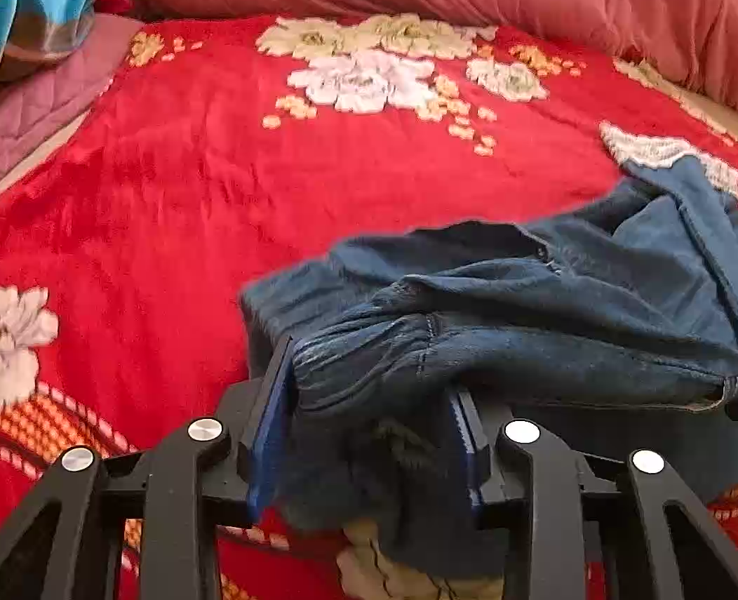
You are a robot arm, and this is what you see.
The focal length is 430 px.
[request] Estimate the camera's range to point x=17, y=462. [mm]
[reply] ~137 millimetres.
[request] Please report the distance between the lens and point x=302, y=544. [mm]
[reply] ~141 millimetres.
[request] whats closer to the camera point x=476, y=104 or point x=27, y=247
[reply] Point x=27, y=247.
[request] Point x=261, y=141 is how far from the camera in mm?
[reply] ~324 millimetres.
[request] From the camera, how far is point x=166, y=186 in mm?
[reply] ~283 millimetres.
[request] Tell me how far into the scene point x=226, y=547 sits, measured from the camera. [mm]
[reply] ~137 millimetres.
